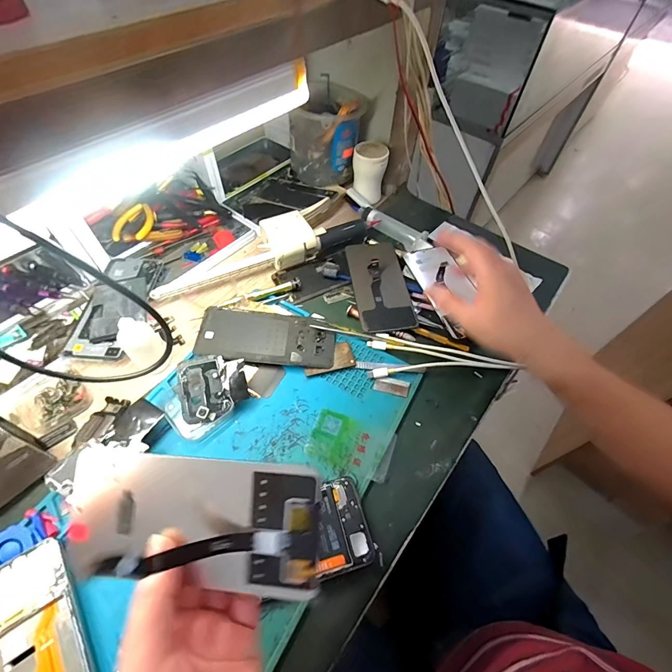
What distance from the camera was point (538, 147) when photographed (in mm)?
2098

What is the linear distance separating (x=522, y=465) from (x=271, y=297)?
109.7 centimetres

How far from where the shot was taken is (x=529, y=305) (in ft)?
1.103

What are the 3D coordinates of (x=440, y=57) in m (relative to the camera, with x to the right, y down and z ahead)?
(0.312, -0.835, 1.065)

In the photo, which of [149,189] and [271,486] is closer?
[271,486]

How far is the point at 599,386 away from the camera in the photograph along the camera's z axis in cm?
32.6

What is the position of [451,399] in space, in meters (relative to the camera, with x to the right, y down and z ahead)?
(0.130, 0.072, 0.403)

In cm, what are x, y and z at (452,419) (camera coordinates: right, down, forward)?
(12.7, 9.1, 38.7)

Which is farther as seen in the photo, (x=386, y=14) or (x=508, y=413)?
(x=508, y=413)

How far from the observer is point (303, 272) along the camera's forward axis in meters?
0.504

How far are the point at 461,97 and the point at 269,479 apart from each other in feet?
3.975

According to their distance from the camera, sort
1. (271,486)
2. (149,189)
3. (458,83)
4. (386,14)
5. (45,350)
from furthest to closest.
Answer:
(458,83)
(149,189)
(45,350)
(386,14)
(271,486)

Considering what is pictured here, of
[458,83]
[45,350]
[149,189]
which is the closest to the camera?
[45,350]

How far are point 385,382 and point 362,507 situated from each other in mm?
134

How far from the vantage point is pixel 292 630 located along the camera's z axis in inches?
10.96

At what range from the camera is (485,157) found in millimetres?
1102

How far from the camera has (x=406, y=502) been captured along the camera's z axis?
0.337 m

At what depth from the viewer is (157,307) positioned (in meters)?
0.468

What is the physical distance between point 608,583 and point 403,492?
106.0 centimetres

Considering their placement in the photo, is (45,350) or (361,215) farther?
(361,215)

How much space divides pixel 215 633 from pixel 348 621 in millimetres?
116

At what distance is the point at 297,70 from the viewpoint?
0.313 meters

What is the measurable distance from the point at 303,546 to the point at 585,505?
1147 mm
